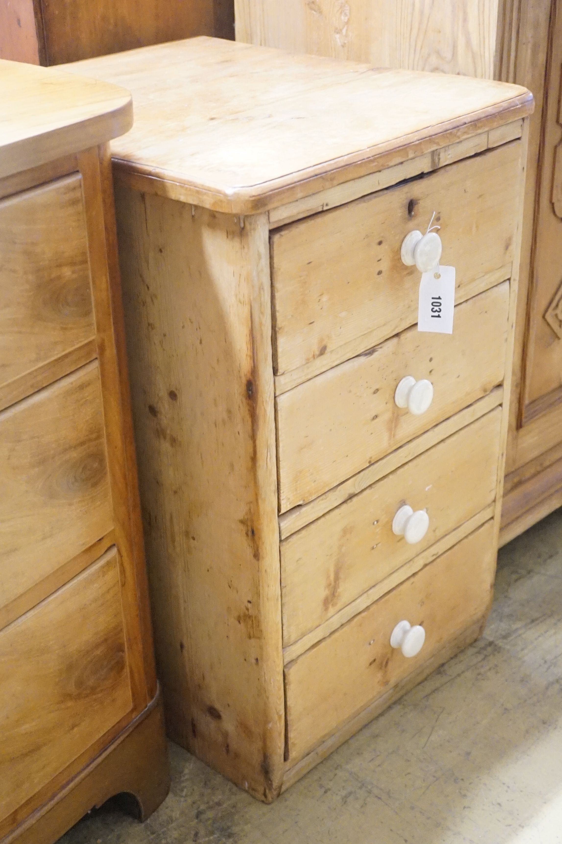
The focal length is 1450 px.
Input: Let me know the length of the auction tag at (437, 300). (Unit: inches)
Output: Estimated 2.9 inches.
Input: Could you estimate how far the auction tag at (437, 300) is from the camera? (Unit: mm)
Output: Roughly 1639 millimetres from the viewpoint.
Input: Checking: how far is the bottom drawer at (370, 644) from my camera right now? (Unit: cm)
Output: Its depth is about 181.3 centimetres.
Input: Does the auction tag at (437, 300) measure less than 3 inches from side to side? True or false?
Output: True
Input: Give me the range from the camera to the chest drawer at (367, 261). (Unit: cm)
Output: The chest drawer at (367, 261) sits about 156.4 centimetres away.
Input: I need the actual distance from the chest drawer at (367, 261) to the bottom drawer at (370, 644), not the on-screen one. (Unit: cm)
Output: ~51.5 centimetres
